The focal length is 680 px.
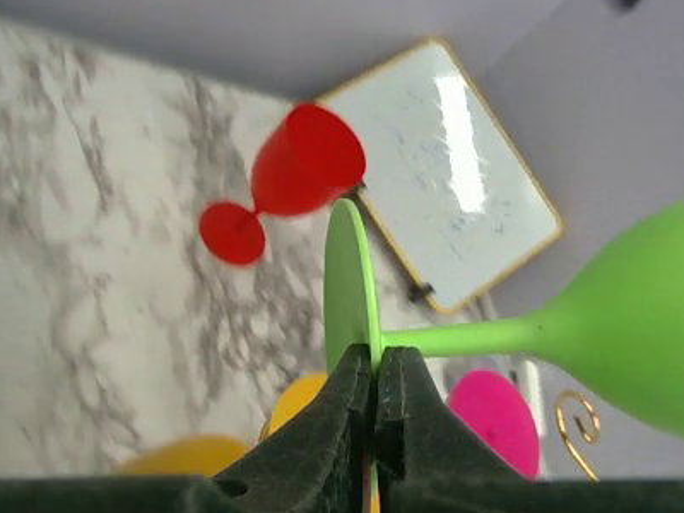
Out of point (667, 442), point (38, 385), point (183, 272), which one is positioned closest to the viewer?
point (38, 385)

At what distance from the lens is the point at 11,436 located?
1.607 ft

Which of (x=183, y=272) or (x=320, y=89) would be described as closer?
(x=183, y=272)

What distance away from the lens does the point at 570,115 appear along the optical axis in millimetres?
842

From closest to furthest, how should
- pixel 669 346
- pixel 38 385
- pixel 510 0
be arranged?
pixel 669 346 < pixel 38 385 < pixel 510 0

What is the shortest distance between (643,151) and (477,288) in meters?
0.254

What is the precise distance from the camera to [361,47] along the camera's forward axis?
2.765 ft

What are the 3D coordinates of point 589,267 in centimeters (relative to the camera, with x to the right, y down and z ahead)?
(6.8, 0.3, 17.8)

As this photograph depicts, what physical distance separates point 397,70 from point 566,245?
1.006 ft

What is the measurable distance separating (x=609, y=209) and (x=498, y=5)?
292 mm

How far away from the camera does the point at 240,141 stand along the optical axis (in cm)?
75.9

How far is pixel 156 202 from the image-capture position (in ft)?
2.150

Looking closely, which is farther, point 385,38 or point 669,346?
point 385,38

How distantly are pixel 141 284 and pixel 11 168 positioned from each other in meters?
0.140

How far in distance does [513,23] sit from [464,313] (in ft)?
1.278

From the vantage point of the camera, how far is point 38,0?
66.4 cm

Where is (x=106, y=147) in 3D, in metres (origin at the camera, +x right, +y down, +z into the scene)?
(-0.216, -0.100, 0.650)

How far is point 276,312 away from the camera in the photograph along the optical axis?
0.679 meters

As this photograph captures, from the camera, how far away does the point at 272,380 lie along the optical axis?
0.641 meters

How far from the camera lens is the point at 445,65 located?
848mm

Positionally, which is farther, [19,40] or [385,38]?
[385,38]

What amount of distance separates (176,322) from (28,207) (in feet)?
0.497

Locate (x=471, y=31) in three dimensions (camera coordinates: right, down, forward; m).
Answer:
(0.169, -0.294, 0.873)
